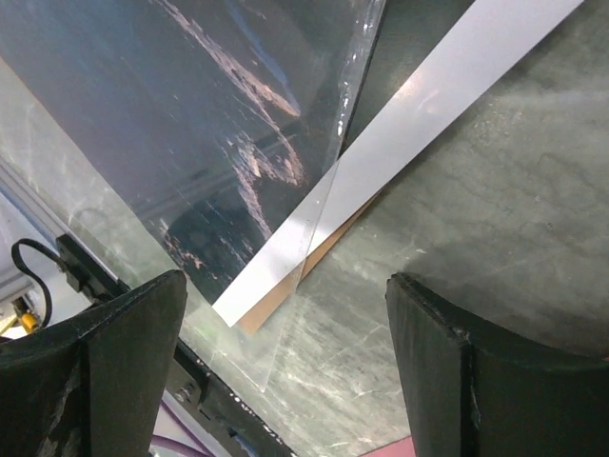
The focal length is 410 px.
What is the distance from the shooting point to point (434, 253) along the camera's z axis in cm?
13.7

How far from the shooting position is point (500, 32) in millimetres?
92

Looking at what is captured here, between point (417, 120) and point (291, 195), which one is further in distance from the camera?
point (291, 195)

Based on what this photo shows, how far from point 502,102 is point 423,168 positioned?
0.095 feet

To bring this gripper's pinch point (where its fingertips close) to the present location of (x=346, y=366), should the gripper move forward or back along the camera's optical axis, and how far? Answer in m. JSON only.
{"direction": "forward", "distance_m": 0.054}

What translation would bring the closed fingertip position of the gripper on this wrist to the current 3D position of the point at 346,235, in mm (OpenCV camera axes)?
(23, -15, 9)

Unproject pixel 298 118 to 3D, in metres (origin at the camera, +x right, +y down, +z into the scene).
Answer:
(-0.002, -0.037, 0.140)

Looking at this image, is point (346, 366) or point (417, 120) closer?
point (417, 120)

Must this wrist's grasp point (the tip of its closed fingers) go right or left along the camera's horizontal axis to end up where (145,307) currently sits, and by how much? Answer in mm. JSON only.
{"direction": "left", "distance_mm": 36}

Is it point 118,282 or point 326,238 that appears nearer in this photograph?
point 326,238

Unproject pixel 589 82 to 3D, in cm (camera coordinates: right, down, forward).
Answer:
(6.1, -3.1, 8.8)

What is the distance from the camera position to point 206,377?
34.0cm

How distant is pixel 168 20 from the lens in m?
0.154

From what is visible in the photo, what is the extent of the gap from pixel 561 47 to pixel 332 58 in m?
0.058

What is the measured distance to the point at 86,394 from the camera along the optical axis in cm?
8.0

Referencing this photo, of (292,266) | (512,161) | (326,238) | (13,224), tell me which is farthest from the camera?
(13,224)

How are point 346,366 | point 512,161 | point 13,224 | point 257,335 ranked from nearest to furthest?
1. point 512,161
2. point 346,366
3. point 257,335
4. point 13,224

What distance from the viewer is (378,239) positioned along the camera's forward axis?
14.9cm

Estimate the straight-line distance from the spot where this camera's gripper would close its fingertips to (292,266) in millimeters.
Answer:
34

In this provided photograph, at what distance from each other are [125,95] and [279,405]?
0.213 m

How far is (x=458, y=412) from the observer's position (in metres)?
0.082

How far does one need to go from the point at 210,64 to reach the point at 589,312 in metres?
0.147

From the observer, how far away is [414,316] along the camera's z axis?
11.2 centimetres

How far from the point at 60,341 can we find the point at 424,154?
10.3cm

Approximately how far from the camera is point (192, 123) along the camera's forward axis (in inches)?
6.96

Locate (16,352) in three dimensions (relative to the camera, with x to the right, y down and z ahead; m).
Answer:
(-0.052, 0.023, 0.074)

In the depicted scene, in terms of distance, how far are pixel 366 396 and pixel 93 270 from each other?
0.278 metres
